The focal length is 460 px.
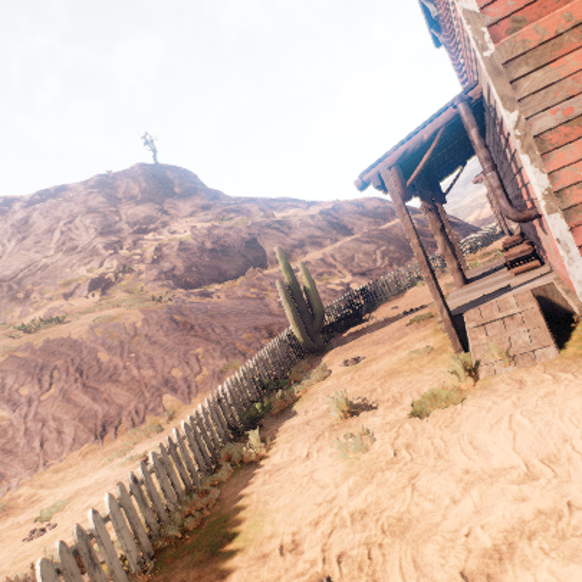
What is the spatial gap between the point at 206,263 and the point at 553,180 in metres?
25.6

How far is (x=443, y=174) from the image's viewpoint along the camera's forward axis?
1244cm

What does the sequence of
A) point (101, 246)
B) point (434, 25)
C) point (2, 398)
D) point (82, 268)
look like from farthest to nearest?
point (101, 246), point (82, 268), point (2, 398), point (434, 25)

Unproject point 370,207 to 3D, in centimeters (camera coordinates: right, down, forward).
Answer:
(637, -665, 3590)

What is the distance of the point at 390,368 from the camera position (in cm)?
852

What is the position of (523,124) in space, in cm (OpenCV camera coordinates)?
(252, -180, 470)

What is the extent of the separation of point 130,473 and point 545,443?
14.2 ft

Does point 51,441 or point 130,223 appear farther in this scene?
point 130,223

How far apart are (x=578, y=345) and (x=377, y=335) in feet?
23.3

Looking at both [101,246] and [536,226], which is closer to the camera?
[536,226]

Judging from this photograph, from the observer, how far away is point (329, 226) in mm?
33405

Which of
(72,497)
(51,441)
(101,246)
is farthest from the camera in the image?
(101,246)

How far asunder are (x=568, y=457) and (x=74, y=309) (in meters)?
23.9

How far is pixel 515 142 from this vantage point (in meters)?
4.84

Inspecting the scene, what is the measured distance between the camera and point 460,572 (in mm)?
3268

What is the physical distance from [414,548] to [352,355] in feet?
24.8

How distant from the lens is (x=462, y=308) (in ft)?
25.1

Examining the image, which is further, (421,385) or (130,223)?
(130,223)

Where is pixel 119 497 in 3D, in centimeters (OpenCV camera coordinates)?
(-176, 215, 508)

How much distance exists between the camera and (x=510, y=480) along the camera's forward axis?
3.93m

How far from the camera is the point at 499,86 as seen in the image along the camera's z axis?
15.5ft

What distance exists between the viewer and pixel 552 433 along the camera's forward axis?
4.16 meters

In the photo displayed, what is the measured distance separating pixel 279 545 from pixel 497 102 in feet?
16.9
